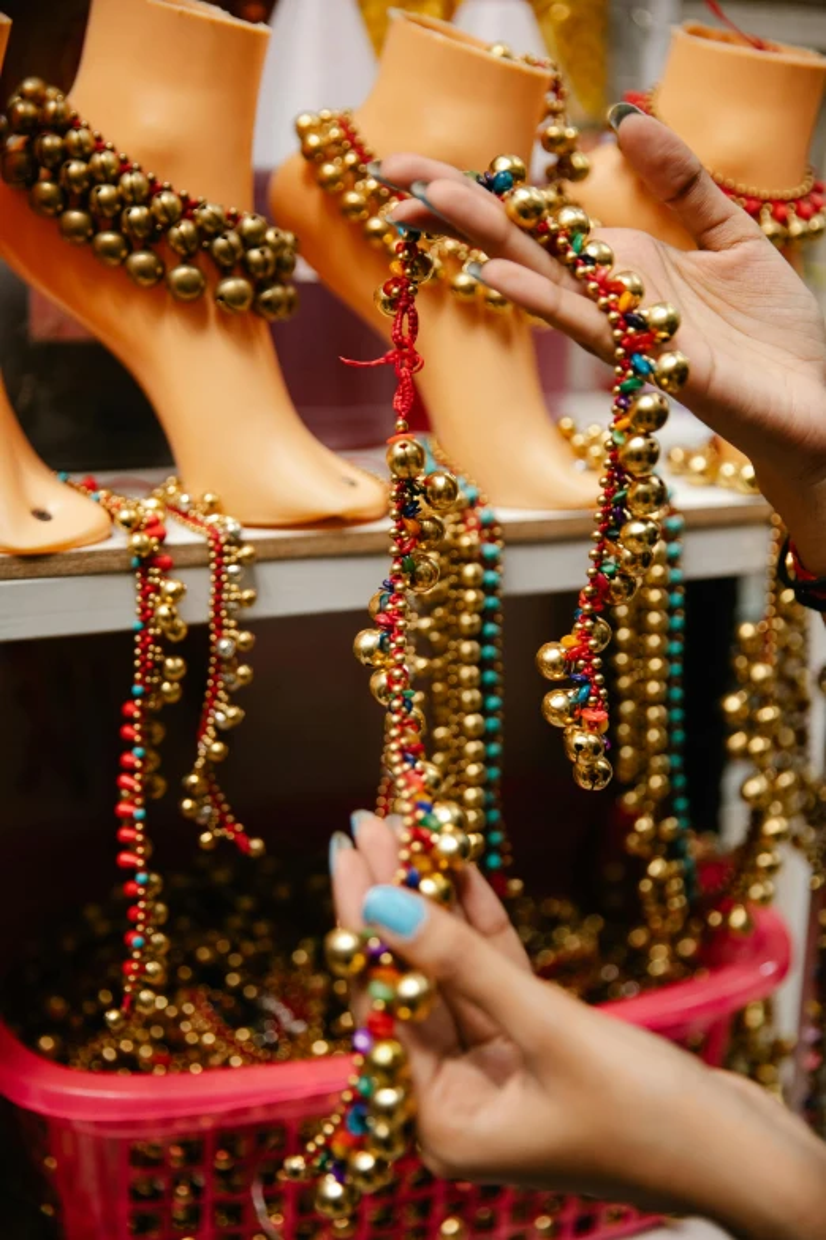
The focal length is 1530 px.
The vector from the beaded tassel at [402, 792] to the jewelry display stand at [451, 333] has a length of 21.2 centimeters.
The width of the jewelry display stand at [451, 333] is 8.4 centimeters.
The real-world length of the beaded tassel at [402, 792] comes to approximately 25.1 centimeters.
